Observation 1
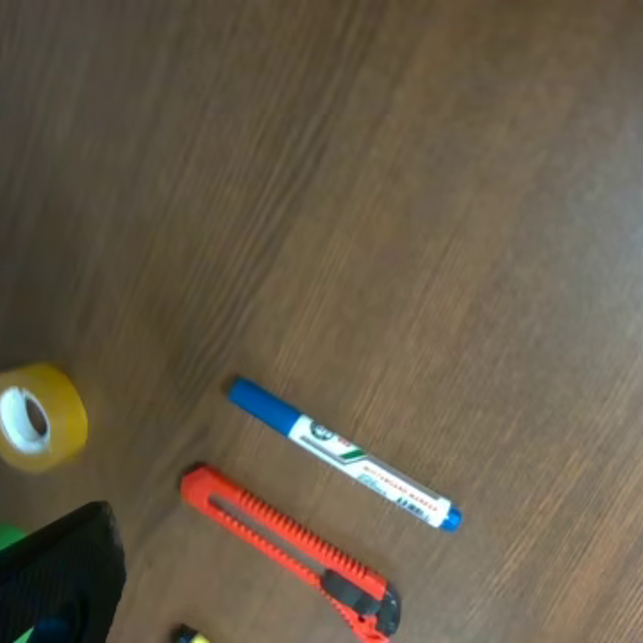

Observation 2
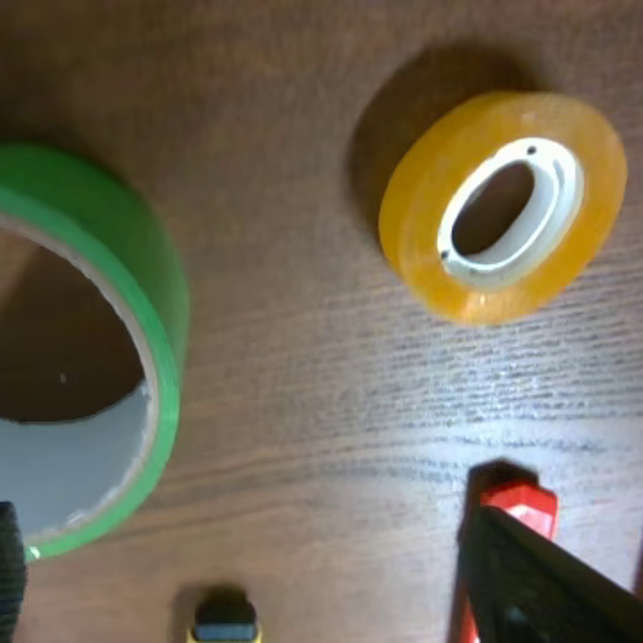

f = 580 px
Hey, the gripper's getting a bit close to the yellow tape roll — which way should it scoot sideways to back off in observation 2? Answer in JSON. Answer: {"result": "left"}
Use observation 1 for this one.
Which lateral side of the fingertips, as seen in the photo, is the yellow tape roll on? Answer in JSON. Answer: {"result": "left"}
